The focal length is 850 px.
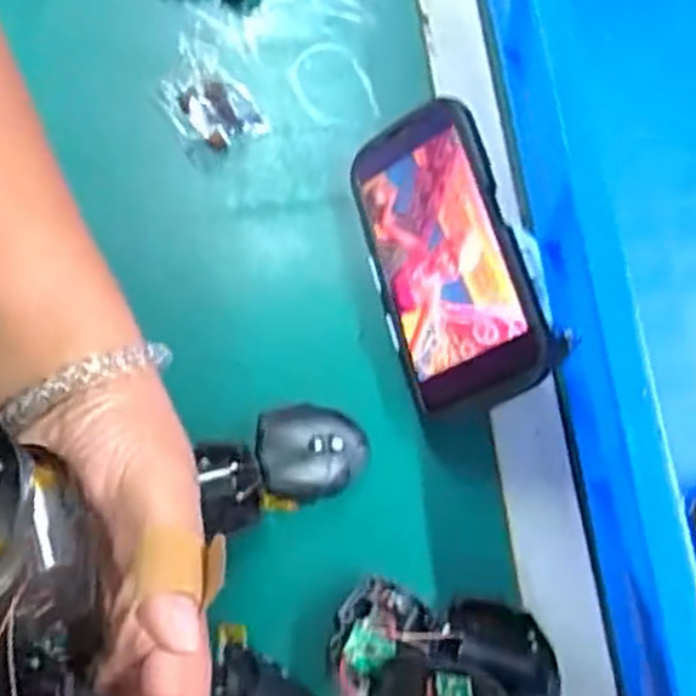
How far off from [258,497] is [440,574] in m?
0.111

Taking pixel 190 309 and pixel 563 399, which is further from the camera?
pixel 190 309

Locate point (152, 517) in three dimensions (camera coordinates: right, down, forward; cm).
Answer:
(-5.6, 4.8, 24.8)

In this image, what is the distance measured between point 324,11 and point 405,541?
0.354m

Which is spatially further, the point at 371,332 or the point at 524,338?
the point at 371,332

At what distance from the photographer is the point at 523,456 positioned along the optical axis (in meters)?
0.480

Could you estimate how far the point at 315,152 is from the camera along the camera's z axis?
0.538 meters

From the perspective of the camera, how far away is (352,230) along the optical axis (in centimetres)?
50.9

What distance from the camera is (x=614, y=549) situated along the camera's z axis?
17.23 inches

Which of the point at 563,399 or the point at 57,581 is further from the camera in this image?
the point at 563,399

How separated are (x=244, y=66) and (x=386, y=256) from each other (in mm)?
181

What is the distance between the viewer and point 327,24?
0.567 m

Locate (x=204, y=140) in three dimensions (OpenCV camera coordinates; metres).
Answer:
(-0.092, -0.134, 0.542)

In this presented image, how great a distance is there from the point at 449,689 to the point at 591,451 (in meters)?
0.142

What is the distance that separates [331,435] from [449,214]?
0.450 feet

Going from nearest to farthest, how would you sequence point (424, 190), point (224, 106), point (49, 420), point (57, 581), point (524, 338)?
point (57, 581), point (49, 420), point (524, 338), point (424, 190), point (224, 106)

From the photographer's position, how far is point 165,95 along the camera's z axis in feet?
1.813

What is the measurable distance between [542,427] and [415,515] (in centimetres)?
8.8

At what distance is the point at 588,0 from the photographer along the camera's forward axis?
0.541 meters

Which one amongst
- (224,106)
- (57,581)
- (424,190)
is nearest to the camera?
(57,581)

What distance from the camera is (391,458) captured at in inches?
19.35

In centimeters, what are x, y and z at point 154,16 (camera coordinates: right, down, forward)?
(-13.6, -23.3, 58.8)

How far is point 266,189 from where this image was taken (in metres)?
0.529
